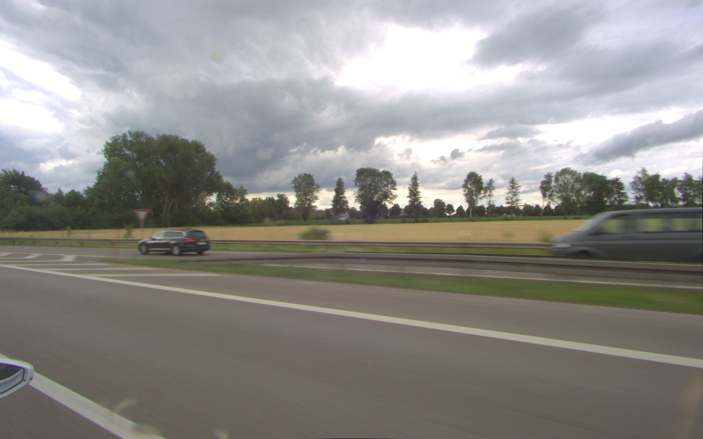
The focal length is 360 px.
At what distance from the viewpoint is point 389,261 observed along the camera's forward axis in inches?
377

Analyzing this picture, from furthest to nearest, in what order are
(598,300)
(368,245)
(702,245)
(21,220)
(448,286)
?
(21,220)
(368,245)
(702,245)
(448,286)
(598,300)

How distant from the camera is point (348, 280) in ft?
32.3

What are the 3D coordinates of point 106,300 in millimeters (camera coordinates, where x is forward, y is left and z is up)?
(7549, 5162, -1508)

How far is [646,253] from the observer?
10280 millimetres

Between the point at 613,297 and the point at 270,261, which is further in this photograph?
the point at 270,261

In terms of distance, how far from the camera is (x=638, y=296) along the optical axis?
7.03 metres

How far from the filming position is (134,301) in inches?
292

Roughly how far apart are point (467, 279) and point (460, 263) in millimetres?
2001

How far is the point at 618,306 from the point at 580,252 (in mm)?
4875

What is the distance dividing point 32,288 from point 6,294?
0.98m

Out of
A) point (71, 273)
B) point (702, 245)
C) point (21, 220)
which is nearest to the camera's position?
point (702, 245)

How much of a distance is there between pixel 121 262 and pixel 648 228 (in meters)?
19.6

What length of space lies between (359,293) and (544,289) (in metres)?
4.01

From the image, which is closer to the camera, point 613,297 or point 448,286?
point 613,297

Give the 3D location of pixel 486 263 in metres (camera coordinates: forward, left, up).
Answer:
(8.36, -3.13, -0.83)

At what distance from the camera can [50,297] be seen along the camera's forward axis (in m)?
7.95

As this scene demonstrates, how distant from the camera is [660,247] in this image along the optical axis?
33.3ft

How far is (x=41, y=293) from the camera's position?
8.37 meters

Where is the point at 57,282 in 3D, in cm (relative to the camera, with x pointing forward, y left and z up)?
(1002, 822, -152)

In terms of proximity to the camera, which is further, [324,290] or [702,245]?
[702,245]

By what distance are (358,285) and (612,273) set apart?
18.0 feet

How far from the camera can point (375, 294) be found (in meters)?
8.10
